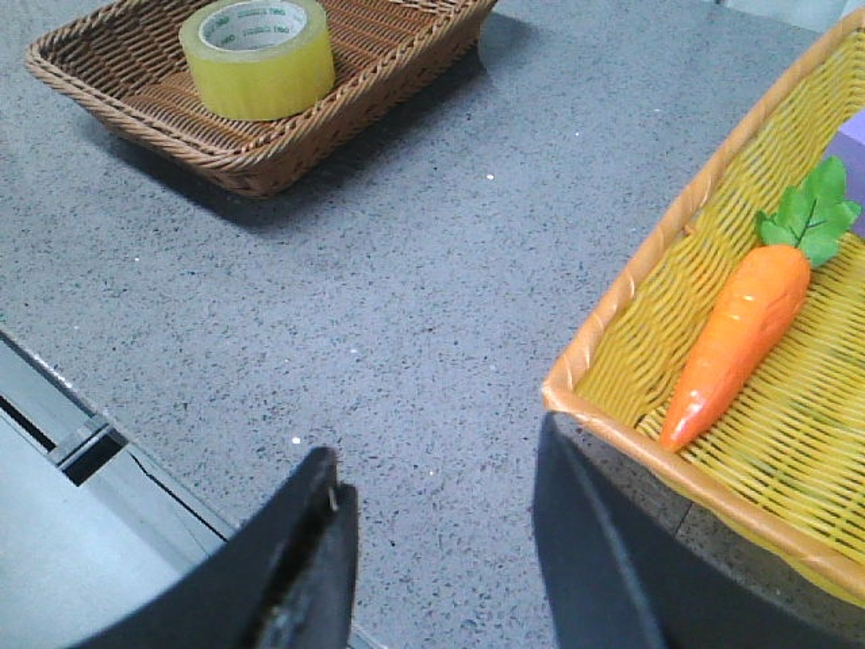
- Ranking the objects by how close they appear to the image's bottom edge, closest first, does the purple cube seen at 848,142 rank above the toy carrot?
- No
- Should the camera swing right or left to bring the toy carrot toward the centre of the view?
- Right
- To centre the toy carrot in the photo, should the camera be panned left or right?
- Right
